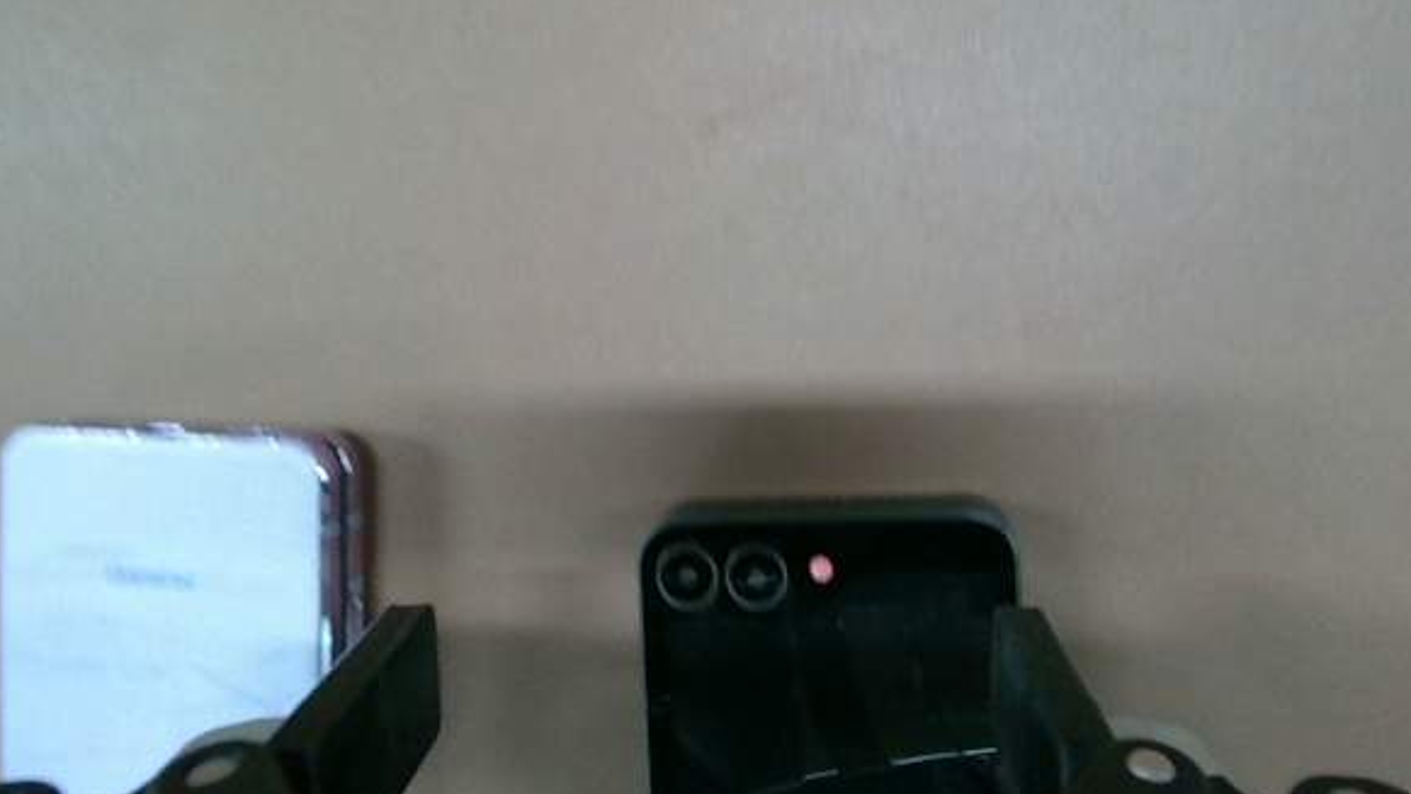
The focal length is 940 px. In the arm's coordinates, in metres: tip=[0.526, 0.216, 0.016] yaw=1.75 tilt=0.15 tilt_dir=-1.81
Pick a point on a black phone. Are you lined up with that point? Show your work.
Black phone: pixel (829, 654)
Going straight down, the gripper lands at: (723, 613)
Gap right in the picture ≈ 0.019 m
Gap up in the picture ≈ -0.008 m
Picture right, in the arm's axes = (cos(yaw), sin(yaw)) = (cos(1.75), sin(1.75)) = (-0.178, 0.984)
Picture up, in the arm's axes = (-sin(yaw), cos(yaw)) = (-0.984, -0.178)
Move = gap right · picture right + gap up · picture up = 0.019 · (-0.178, 0.984) + (-0.008) · (-0.984, -0.178) = (0.004, 0.020) m
Target = tip + move = (0.526, 0.216) + (0.004, 0.020) = (0.530, 0.236) m
Distance to move = √(0.004² + 0.020²) = 0.02040 m
Lined up (within 0.02 m)? 0.02040 ≥ 0.02, so no
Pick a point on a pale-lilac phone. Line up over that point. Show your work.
Pale-lilac phone: pixel (161, 613)
Going straight down, the gripper lands at: (723, 613)
Gap right in the picture ≈ -0.117 m
Gap up in the picture ≈ -0.005 m
Picture right, in the arm's axes = (cos(yaw), sin(yaw)) = (cos(1.75), sin(1.75)) = (-0.178, 0.984)
Picture up, in the arm's axes = (-sin(yaw), cos(yaw)) = (-0.984, -0.178)
Move = gap right · picture right + gap up · picture up = -0.117 · (-0.178, 0.984) + (-0.005) · (-0.984, -0.178) = (0.026, -0.114) m
Target = tip + move = (0.526, 0.216) + (0.026, -0.114) = (0.552, 0.102) m
Distance to move = √(0.026² + (-0.114)²) = 0.117 m
Already lined up (within 0.02 m)? 0.117 ≥ 0.02, so no
